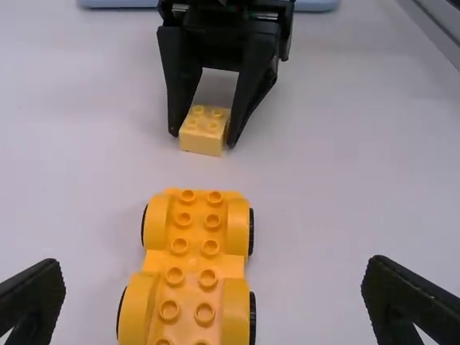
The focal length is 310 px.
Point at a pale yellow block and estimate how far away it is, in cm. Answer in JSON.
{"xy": [202, 131], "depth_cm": 23.0}
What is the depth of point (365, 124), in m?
0.26
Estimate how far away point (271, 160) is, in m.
0.24
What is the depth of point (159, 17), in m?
0.42
